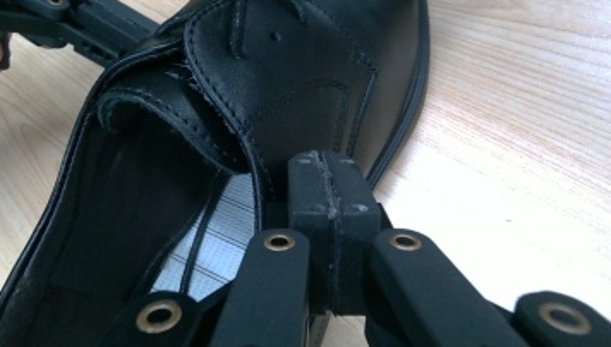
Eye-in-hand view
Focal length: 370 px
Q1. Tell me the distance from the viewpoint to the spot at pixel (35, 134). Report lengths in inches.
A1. About 10.1 inches.

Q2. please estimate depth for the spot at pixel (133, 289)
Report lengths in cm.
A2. About 18.2 centimetres.

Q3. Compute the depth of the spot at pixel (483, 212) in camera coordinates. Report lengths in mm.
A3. Roughly 162 millimetres from the viewpoint.

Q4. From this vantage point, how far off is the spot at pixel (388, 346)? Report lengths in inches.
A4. The spot at pixel (388, 346) sits about 2.7 inches away.

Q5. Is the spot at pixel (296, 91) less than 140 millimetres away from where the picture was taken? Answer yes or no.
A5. yes

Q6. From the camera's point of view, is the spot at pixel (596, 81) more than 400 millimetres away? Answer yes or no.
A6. no

